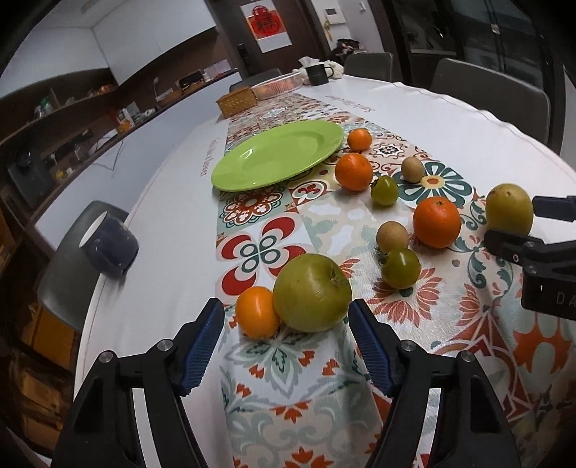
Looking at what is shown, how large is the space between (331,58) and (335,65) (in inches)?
53.52

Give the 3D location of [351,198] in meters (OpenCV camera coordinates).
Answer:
(0.067, -0.048, 0.218)

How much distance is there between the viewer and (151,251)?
0.295 metres

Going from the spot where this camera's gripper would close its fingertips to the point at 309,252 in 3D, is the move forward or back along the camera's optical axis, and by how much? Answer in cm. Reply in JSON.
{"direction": "forward", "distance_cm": 6.0}

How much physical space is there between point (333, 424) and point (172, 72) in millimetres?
2498

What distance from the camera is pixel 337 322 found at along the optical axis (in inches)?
4.90

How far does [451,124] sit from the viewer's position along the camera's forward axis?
0.263 m

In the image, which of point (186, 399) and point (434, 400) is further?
point (186, 399)

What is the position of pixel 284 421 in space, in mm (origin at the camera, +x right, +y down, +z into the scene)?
(-1, 110, 106)

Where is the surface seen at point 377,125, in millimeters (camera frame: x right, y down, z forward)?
(159, -207, 320)

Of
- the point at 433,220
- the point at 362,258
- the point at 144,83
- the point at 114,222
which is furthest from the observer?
the point at 144,83

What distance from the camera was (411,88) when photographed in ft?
1.500

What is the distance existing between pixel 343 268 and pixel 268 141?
0.313 meters

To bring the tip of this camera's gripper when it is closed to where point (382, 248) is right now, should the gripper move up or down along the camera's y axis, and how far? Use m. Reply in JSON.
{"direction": "up", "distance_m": 0.032}

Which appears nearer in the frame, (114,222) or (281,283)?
(281,283)

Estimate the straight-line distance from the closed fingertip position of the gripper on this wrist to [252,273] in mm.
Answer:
73

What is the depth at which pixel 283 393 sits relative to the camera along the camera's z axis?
0.119 metres

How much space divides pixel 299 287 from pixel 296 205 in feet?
0.448

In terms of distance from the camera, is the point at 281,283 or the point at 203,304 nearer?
the point at 281,283

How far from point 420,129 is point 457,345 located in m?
0.327

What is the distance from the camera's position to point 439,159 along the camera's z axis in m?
0.214

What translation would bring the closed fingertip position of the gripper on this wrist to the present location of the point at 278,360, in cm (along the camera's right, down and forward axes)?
(-0.5, 4.4, 0.6)

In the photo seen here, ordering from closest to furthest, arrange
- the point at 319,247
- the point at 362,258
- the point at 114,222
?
1. the point at 362,258
2. the point at 319,247
3. the point at 114,222

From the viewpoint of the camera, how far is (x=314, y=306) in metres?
0.117

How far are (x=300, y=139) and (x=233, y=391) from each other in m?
0.366

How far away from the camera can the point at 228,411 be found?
4.70 inches

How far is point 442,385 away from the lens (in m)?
0.052
